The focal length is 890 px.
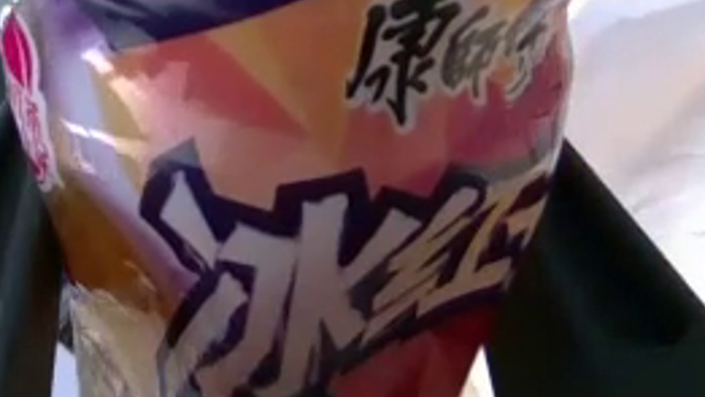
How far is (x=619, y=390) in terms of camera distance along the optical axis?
0.082 meters

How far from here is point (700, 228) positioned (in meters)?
0.514

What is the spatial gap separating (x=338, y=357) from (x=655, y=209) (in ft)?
1.643

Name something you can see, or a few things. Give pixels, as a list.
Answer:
- bottle (322, 93)

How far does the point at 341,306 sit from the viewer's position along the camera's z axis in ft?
0.276

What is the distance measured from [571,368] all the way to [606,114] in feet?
1.752

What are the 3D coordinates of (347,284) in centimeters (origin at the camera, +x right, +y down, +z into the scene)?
(-0.1, 0.8, 8.3)

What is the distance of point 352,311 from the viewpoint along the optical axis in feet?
0.279

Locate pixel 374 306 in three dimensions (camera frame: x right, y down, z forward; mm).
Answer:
(2, 10, 86)

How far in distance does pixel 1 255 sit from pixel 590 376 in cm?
5.8

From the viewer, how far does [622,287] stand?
96 mm

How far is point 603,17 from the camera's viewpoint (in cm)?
55.9

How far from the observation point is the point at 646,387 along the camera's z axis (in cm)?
8.2

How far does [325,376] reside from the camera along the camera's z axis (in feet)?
0.293
